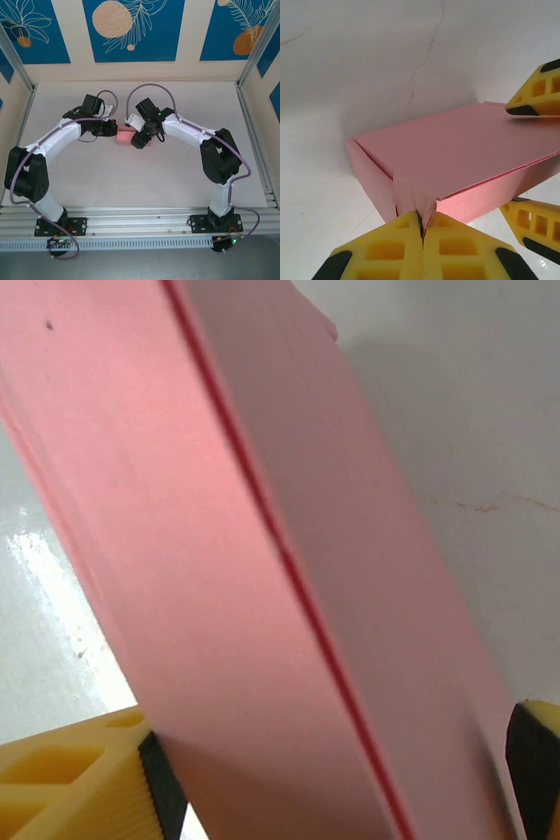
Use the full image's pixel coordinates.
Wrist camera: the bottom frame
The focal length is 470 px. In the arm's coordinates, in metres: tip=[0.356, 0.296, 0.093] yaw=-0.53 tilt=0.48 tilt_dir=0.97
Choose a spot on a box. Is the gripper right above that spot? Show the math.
Box: pixel (267, 566)
Where the gripper would land: (354, 721)
Gap right in the picture ≈ -0.013 m
Gap up in the picture ≈ 0.032 m
Picture right, in the arm's axes = (cos(yaw), sin(yaw)) = (cos(-0.53), sin(-0.53)) = (0.863, -0.506)
Picture up, in the arm's axes = (-sin(yaw), cos(yaw)) = (0.506, 0.863)
Move = gap right * picture right + gap up * picture up = -0.013 * (0.863, -0.506) + 0.032 * (0.506, 0.863) = (0.005, 0.034) m
Target = tip + move = (0.356, 0.296) + (0.005, 0.034) = (0.361, 0.330) m
Distance to move = sqrt(0.005^2 + 0.034^2) = 0.034 m
Lined up (within 0.02 m)? 0.034 >= 0.02, so no
